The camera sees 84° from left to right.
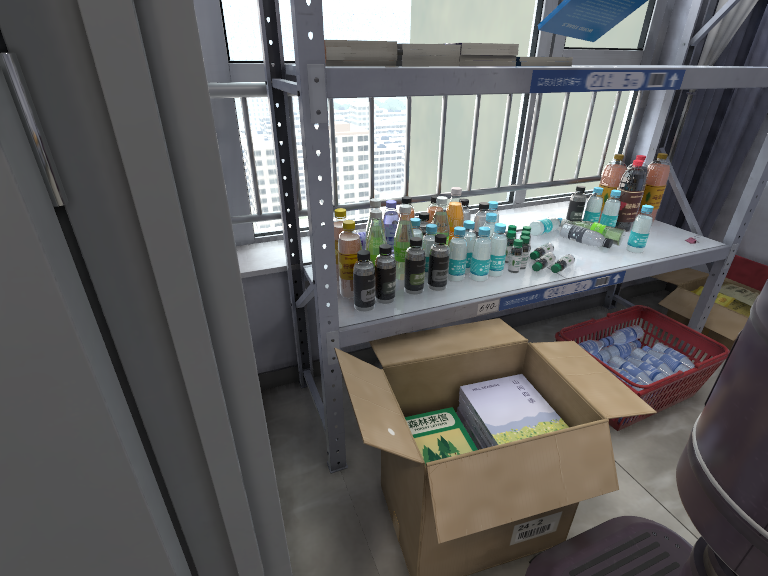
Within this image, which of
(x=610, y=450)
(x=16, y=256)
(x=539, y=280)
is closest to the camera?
(x=16, y=256)

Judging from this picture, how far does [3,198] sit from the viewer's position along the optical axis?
0.788ft

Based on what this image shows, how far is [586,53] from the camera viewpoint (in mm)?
1709

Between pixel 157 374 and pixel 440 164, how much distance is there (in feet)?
4.17

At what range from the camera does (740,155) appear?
184.0 centimetres

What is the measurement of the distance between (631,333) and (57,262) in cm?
181.9

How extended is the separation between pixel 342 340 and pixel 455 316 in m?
0.33

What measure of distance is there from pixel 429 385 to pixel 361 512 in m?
0.41

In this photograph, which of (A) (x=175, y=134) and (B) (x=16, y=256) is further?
(A) (x=175, y=134)

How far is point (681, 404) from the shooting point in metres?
1.53

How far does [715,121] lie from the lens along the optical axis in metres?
1.83

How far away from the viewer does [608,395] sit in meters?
0.96

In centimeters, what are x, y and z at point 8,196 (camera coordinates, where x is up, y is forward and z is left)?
(5.2, 24.1, 21.3)

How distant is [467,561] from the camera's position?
0.99 m

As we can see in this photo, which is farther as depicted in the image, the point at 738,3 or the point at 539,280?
the point at 738,3

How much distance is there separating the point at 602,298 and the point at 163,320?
218.5 centimetres

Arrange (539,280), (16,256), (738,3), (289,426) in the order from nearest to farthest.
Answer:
(16,256) < (539,280) < (289,426) < (738,3)

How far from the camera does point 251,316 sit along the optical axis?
1443 mm

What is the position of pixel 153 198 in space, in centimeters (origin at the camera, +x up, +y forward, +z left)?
(6.3, 29.8, 16.2)

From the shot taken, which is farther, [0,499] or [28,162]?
[0,499]

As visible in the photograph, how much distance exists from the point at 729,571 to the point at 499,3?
18.680 ft

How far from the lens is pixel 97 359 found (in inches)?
12.41

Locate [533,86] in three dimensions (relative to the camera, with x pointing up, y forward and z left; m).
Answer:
(0.454, 0.955, -0.337)
